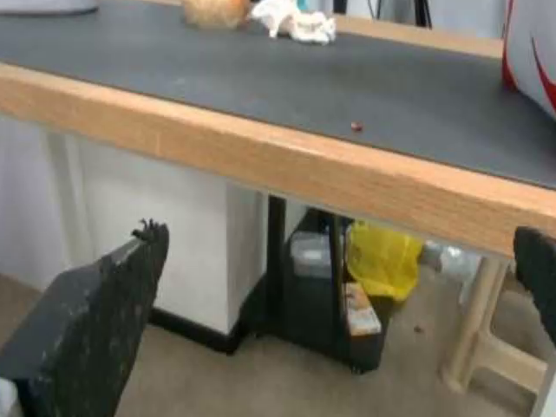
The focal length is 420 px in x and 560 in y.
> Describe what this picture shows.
A table with a dark top and a wooden edge stands between two black gripper fingers, with a black container, a yellow item and a beige stool-like object on the floor beneath it.
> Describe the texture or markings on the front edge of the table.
The edge is light brown with a visible wood grain.
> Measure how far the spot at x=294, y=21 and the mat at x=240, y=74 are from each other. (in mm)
approx. 181mm
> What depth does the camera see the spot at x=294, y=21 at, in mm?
approx. 533mm
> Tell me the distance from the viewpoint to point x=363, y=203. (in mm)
approx. 244mm
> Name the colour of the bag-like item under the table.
Bright yellow
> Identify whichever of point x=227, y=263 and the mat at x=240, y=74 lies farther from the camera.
point x=227, y=263
